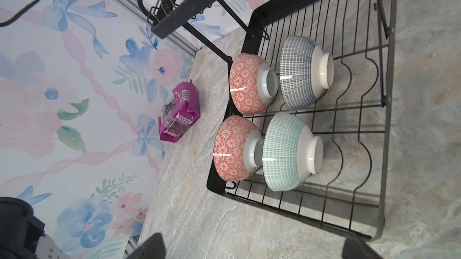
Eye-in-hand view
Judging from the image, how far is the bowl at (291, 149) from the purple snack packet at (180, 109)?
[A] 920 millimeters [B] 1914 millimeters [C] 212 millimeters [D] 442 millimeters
D
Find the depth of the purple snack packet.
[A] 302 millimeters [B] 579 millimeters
B
